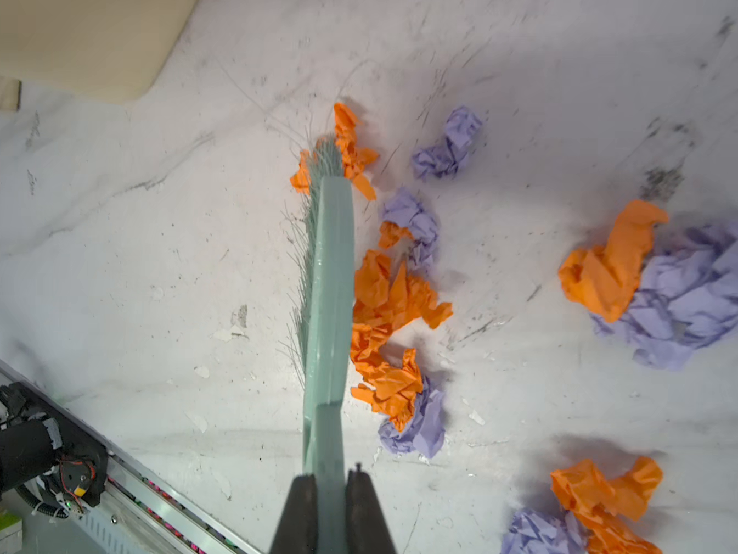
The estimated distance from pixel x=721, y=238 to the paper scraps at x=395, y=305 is 153 mm.
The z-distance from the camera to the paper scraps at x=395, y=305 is 240 mm.
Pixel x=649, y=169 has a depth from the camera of 206 mm.
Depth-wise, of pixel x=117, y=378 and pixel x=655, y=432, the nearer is pixel x=655, y=432.
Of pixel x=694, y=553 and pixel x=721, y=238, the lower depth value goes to pixel x=721, y=238.
